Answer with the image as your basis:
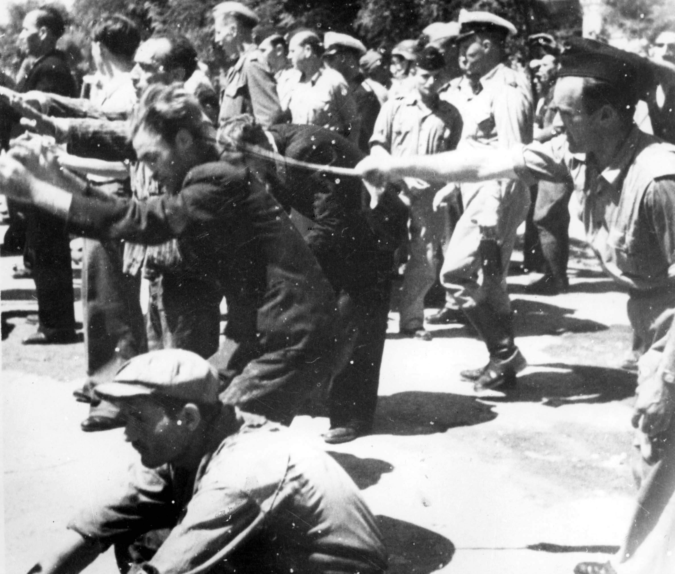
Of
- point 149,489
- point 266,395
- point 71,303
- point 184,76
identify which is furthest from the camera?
point 71,303

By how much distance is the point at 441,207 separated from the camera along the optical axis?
5.79 metres

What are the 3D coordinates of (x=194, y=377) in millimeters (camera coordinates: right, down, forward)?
(-406, 258, 2883)

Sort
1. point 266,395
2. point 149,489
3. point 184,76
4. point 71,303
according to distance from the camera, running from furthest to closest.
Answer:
point 71,303 > point 184,76 > point 266,395 > point 149,489

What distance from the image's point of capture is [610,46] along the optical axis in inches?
126

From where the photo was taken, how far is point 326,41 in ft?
20.7

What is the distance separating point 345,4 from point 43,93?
5.01ft

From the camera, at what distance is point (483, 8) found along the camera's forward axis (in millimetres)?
5387

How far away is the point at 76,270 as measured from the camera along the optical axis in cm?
784

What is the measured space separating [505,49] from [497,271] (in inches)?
51.2

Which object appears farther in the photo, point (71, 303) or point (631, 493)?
point (71, 303)

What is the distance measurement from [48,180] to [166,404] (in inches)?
35.3

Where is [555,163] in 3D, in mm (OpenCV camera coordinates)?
(723, -410, 3367)

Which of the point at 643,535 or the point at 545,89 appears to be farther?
the point at 545,89

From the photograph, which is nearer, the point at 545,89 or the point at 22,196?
the point at 22,196

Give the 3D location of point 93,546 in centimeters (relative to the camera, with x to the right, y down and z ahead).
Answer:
(-71, 76, 296)

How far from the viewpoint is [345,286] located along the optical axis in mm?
4383

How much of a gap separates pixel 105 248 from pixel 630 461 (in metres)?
2.54

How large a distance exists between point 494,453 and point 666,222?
166cm

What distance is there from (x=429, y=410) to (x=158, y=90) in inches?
83.8

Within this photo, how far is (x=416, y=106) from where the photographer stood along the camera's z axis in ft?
17.7

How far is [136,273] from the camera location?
4.56 meters

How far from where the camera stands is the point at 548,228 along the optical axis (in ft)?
23.8
